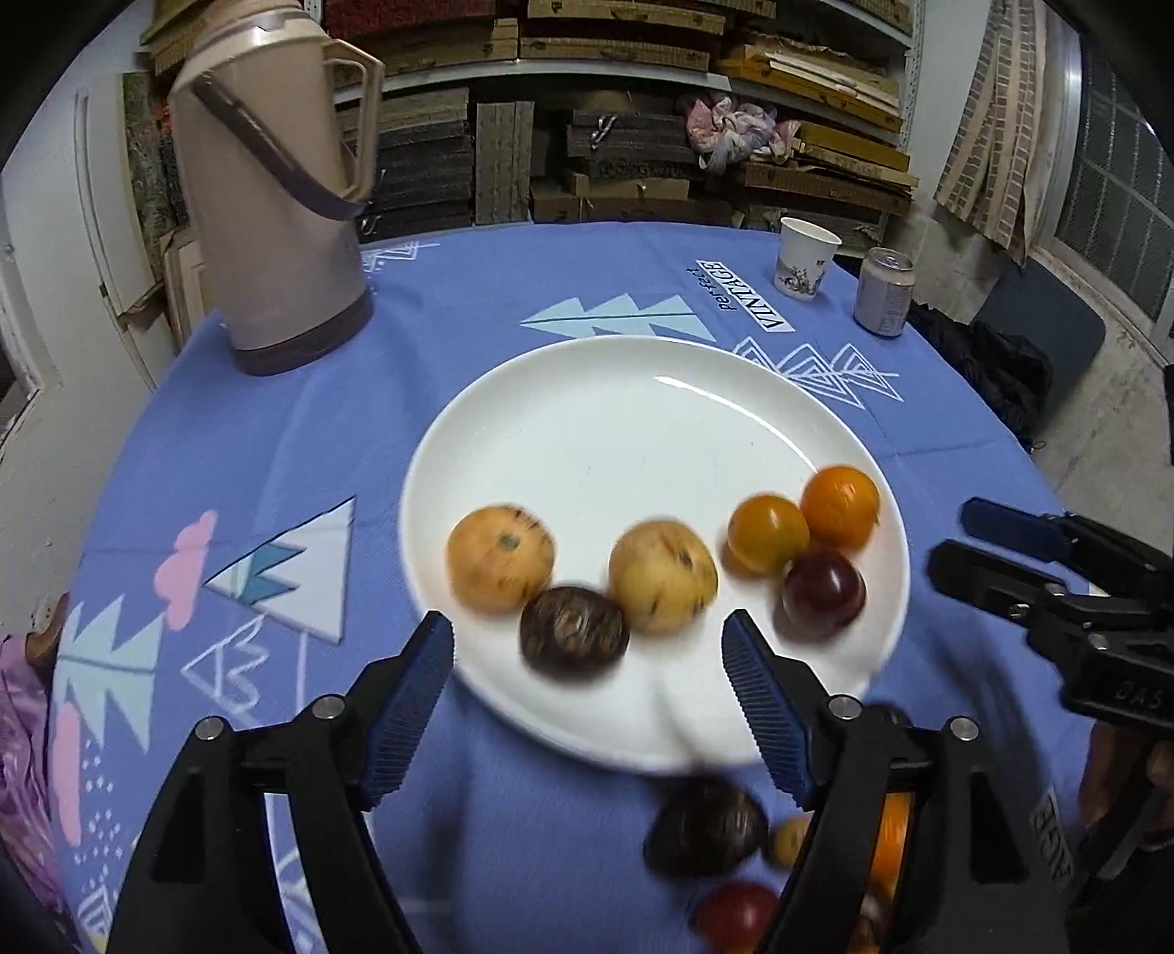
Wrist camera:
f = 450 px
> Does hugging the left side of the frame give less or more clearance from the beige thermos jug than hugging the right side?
Less.
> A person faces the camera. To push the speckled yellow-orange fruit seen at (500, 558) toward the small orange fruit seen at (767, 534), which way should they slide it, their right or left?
Left.
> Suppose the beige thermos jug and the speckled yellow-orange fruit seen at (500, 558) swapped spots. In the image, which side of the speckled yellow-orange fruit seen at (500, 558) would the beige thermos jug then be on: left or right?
Right.
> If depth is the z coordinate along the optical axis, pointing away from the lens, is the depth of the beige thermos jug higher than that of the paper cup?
No.
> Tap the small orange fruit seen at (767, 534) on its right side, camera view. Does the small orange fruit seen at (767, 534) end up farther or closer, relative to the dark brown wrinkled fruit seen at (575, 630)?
Closer.
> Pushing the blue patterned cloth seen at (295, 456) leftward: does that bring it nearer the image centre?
No.
